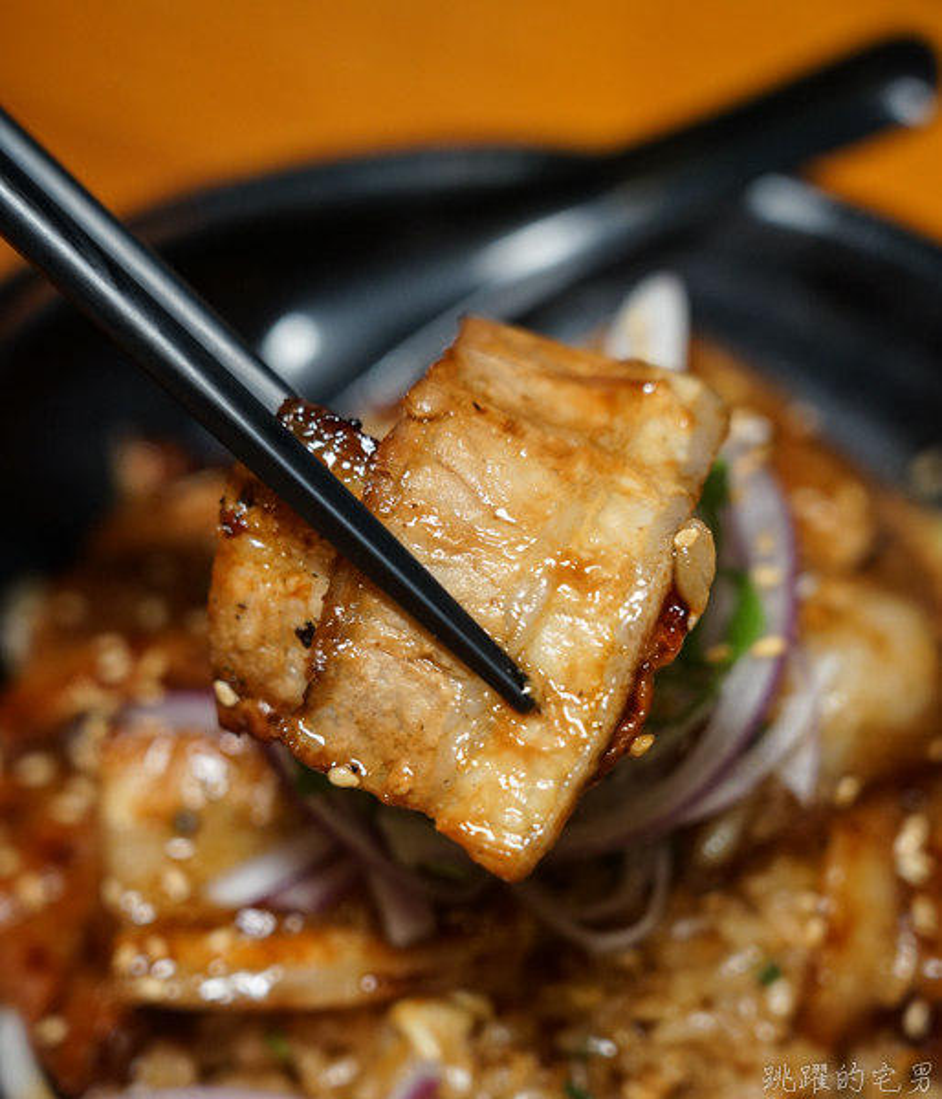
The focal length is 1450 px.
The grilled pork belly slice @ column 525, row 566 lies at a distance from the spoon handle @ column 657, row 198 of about 11.3 cm.
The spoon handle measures 1.4 cm across.
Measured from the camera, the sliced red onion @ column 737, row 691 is 16.2 cm away.
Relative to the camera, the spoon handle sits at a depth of 22.4 cm.
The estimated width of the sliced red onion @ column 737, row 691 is 0.5 cm.
